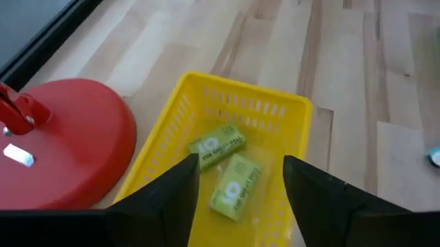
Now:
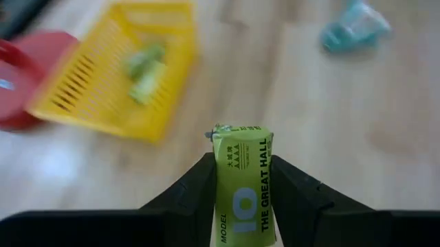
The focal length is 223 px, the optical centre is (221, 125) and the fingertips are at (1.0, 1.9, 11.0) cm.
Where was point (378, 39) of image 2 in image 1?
out of view
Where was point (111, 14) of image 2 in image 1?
[182, 88]
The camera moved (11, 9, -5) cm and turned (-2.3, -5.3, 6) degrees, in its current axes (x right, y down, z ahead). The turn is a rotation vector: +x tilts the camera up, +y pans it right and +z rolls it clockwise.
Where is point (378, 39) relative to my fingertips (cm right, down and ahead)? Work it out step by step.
In image 1: out of view, so can't triangulate
Estimated depth ≈ 22.8 cm
Right of the camera ≈ 16.2 cm
Down from the camera ≈ -9.0 cm
Offset = (right, down, depth) − fingertips = (16.2, -9.0, 22.8) − (1.0, 1.9, 11.0) = (15.2, -10.9, 11.8) cm
Between the fingers? no
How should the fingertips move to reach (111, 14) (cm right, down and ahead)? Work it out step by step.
In image 1: (182, 88)
Lens distortion: small
Without the rotation = (182, 88) rotated by (2.3, 5.3, -6) degrees = (199, 82)
Parallax in x = 199 − 111 = 88 px
Pixels from centre = 199 − 221 = -22 px
Depth = (focal length × move right − pixels from centre × move ahead) / parallax = (223 × 11 − (-22) × (-5)) / 88 = (2453 − 110) / 88 = 2343 / 88 = 26.6 cm
Right of the camera ≈ -13.4 cm
Down from the camera ≈ -13.4 cm
Offset = (right, down, depth) − fingertips = (-13.4, -13.4, 26.6) − (1.0, 1.9, 11.0) = (-14.4, -15.3, 15.6) cm
Between the fingers? no
